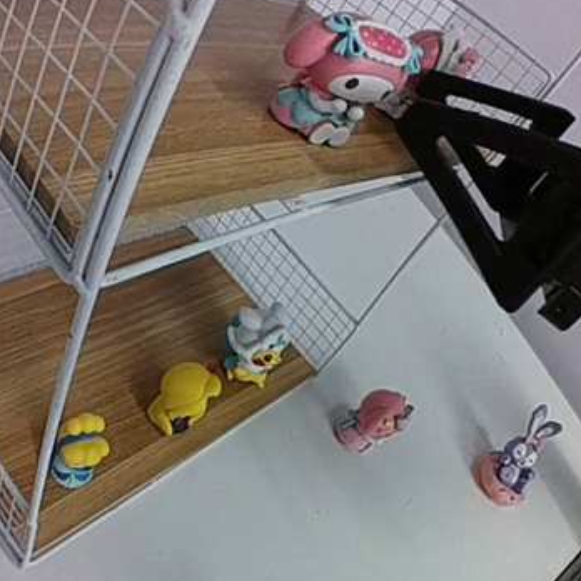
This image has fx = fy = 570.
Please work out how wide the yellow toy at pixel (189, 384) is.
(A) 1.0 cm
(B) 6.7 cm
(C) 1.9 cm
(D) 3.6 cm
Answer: (D)
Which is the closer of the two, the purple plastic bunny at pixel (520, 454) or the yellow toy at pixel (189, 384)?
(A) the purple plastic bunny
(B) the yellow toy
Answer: (B)
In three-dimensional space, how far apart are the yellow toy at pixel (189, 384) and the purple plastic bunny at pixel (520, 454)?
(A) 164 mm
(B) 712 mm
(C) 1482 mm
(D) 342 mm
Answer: (D)
